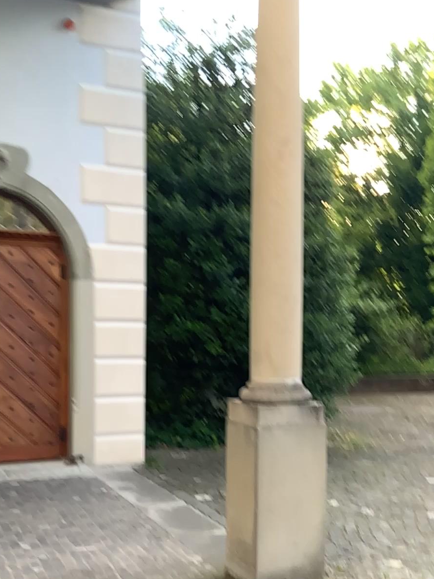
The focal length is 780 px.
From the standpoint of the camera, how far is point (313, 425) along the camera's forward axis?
13.9 ft

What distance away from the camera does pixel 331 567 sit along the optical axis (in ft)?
13.2

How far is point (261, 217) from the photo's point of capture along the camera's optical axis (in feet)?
13.4

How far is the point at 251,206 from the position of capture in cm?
410

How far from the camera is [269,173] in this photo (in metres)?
4.10

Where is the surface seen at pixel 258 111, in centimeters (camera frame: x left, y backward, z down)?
(-22, -411, -92)

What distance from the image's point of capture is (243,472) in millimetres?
4006

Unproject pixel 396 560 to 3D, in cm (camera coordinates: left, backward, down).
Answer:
(-98, -411, 147)

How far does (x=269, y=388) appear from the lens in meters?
4.09

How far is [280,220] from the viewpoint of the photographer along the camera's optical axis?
4.12 m

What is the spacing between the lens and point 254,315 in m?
4.10
